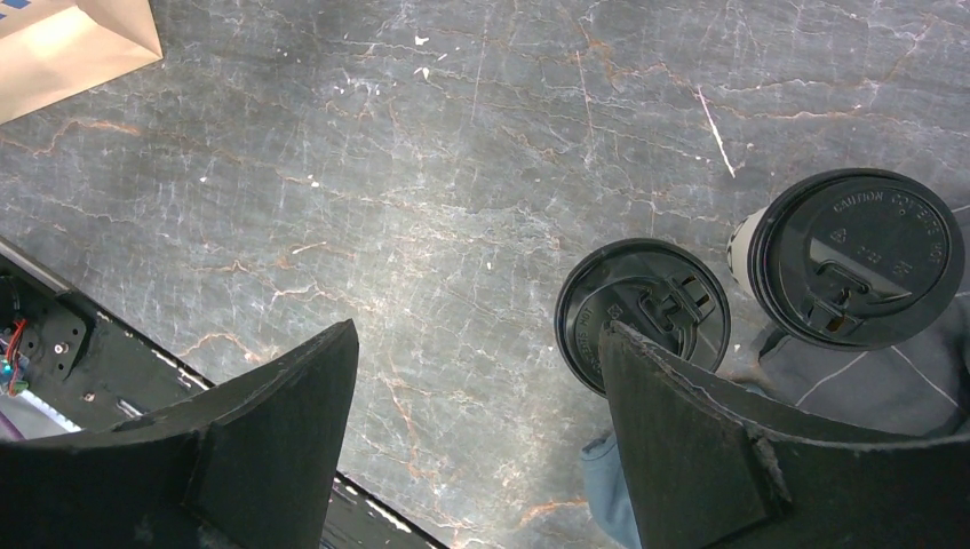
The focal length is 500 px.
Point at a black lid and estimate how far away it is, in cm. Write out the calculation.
Location: (641, 285)
Endpoints: (556, 329), (724, 292)
Apparent size = sqrt((724 - 556)^2 + (329 - 292)^2) = 172 px
Physical size ≈ 8.7 cm
Depth = focal length * physical size / apparent size = 500 * 8.7 / 172 = 25.3 cm
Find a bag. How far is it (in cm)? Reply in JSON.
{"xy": [76, 42], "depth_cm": 39.3}
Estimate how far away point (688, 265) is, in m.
0.246
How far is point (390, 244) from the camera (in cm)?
40.4
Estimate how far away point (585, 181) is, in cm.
36.8
